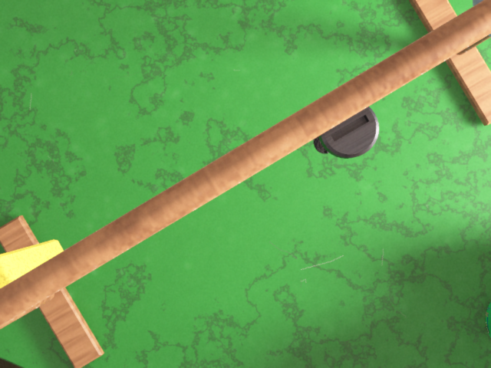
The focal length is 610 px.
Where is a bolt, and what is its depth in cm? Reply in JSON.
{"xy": [350, 136], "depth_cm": 31.3}
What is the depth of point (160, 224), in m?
0.27
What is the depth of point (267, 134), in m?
0.27
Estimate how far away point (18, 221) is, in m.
0.60
